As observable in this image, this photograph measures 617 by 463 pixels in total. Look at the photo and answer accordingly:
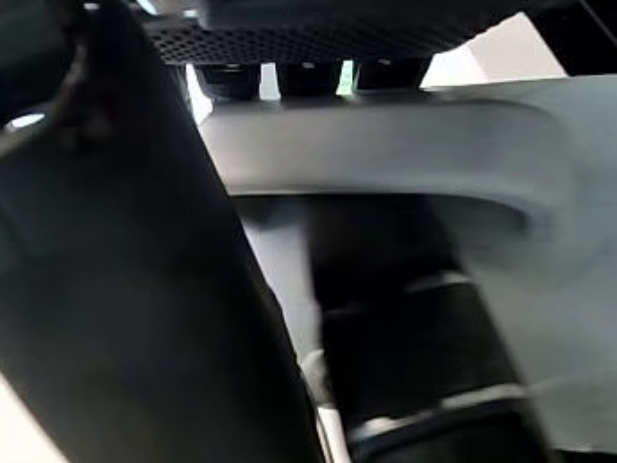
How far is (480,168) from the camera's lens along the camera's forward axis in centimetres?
9.9

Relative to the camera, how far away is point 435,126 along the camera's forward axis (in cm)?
10.4

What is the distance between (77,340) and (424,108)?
7.6cm

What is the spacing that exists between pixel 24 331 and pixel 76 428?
0.054 feet

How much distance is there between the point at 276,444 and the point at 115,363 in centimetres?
2.9

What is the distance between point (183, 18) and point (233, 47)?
0.052ft

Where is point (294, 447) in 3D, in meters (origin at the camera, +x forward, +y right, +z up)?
(0.084, -0.002, -0.033)

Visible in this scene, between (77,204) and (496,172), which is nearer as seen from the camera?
(77,204)

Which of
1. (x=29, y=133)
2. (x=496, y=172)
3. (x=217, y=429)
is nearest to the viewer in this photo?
(x=29, y=133)

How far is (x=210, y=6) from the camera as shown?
5.6 centimetres

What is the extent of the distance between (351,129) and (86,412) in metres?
0.068

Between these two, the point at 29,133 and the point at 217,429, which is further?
the point at 217,429

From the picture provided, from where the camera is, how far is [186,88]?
95 mm

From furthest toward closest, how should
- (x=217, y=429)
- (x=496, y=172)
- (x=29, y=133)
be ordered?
(x=496, y=172) > (x=217, y=429) > (x=29, y=133)

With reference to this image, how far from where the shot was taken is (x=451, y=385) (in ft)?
0.286

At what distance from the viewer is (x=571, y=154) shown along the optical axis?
0.107 m

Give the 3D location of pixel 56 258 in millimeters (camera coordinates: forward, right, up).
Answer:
(57, -27, -3)

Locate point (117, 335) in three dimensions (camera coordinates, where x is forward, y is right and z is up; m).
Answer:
(0.063, -0.023, -0.012)

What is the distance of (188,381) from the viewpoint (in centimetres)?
6.9

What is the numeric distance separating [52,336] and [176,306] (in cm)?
1.4

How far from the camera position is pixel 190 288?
2.53 inches

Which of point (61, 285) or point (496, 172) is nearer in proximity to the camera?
point (61, 285)

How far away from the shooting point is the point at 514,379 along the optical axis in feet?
0.292
